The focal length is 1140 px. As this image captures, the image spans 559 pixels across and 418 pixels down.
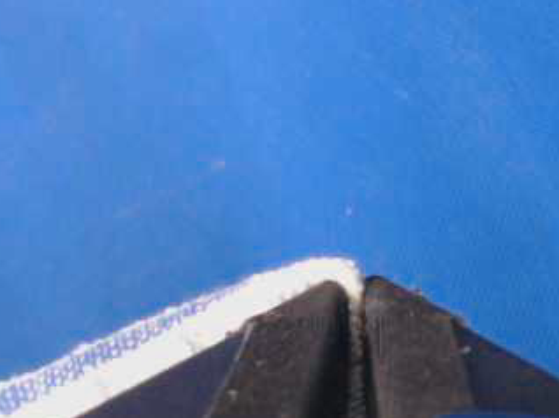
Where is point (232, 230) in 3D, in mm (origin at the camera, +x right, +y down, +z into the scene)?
(-11, 5, 273)

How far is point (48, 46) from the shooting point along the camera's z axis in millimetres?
293

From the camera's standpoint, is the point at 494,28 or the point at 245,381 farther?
the point at 494,28

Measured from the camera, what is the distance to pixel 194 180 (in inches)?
10.94

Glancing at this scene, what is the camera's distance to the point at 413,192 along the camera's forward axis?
27.3 cm

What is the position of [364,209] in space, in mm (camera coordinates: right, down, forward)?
(20, 0, 273)

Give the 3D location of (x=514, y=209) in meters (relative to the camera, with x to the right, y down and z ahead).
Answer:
(0.056, 0.000, 0.270)

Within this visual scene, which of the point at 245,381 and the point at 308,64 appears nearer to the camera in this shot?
the point at 245,381

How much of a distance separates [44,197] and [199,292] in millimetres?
45

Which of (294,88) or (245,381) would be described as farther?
(294,88)

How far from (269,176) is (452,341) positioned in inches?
6.69

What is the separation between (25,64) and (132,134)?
34mm

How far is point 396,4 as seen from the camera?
0.291m

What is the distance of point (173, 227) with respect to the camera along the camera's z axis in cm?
27.4

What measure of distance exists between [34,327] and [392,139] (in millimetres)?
96

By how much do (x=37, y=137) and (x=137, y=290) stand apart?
4.7 cm

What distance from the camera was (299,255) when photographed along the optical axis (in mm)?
270

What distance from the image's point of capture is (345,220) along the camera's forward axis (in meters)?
0.272

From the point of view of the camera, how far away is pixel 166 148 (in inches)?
11.07

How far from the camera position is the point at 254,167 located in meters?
0.278
